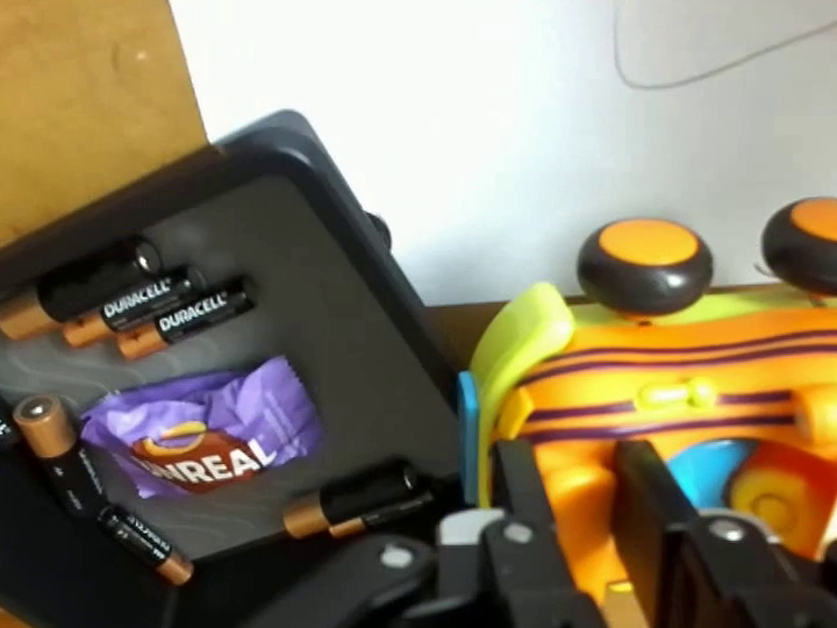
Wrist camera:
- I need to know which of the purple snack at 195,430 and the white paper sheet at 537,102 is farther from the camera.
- the purple snack
